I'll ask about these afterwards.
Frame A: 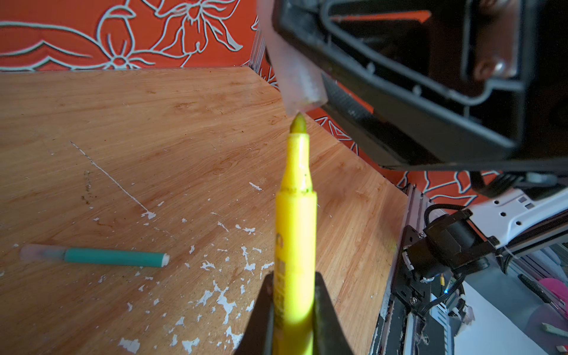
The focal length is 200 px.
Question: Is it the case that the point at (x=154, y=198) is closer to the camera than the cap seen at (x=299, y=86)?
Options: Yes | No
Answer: No

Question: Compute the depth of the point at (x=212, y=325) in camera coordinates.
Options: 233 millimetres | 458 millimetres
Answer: 233 millimetres

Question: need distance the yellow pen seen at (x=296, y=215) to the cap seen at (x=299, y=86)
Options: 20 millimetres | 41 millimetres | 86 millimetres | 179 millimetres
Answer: 41 millimetres

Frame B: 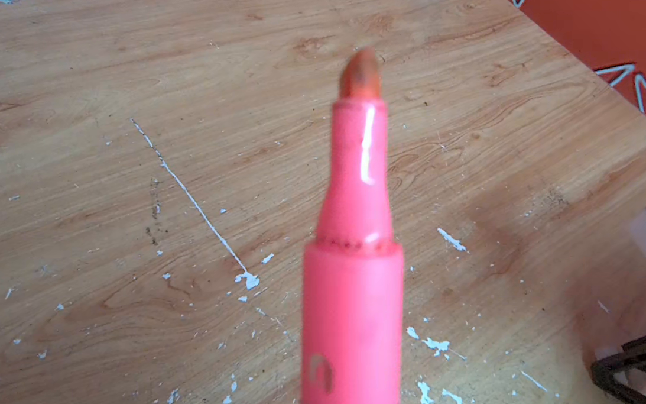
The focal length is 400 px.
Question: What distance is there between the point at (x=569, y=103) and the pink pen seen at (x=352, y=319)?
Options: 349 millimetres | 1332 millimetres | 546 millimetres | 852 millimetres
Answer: 546 millimetres

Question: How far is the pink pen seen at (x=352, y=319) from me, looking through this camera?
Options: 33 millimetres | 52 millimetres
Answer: 52 millimetres

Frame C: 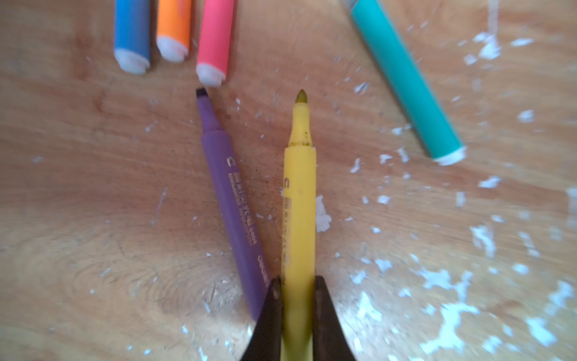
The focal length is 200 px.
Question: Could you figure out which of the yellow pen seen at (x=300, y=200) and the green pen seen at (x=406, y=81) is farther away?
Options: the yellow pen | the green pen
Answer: the green pen

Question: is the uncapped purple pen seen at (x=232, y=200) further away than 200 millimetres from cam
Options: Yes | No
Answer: No

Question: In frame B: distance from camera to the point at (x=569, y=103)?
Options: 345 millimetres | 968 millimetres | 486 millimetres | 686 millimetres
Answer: 486 millimetres

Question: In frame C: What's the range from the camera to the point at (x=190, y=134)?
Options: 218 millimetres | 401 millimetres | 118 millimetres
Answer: 118 millimetres

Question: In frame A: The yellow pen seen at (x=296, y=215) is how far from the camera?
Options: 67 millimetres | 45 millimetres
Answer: 67 millimetres

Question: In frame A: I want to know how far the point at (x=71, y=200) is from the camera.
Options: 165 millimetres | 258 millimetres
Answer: 258 millimetres

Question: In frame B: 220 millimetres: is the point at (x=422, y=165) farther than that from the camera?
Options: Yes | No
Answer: Yes

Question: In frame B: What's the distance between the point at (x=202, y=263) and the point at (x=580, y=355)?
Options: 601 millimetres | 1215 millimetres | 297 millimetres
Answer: 297 millimetres

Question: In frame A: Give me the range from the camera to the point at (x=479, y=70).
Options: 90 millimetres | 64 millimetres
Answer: 64 millimetres

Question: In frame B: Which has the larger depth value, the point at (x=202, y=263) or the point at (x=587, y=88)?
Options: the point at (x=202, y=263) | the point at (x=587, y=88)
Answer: the point at (x=587, y=88)

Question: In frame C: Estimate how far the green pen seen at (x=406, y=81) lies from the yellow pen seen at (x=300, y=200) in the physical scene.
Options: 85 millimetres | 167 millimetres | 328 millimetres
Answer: 85 millimetres

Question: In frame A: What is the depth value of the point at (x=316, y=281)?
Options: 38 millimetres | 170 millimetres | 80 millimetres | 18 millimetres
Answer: 80 millimetres

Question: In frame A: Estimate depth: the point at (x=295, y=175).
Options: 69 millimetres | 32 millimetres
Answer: 69 millimetres

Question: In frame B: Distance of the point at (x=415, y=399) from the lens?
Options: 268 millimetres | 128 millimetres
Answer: 268 millimetres

